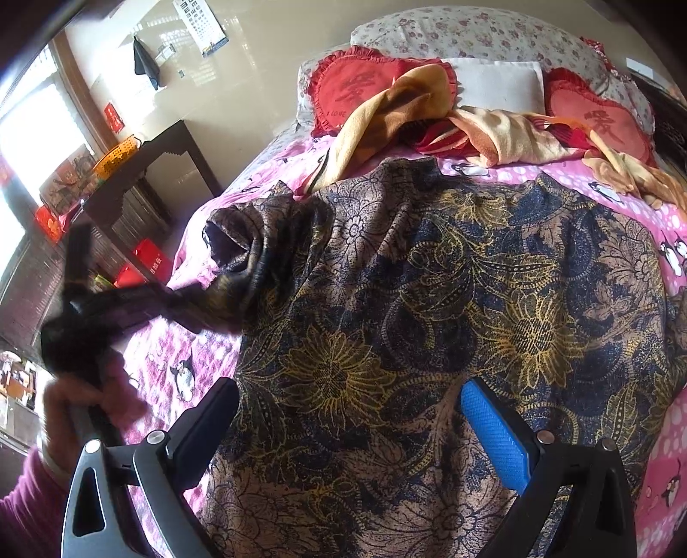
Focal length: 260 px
From the lens, pixel [347, 183] is about 24.1 centimeters away.
Looking through the camera, pixel [187, 441] is about 6.3 centimeters away.
The scene depth at pixel [176, 196] is 166.6 centimeters.
By my estimate, pixel [269, 227] is 25.2 centimeters from the camera.
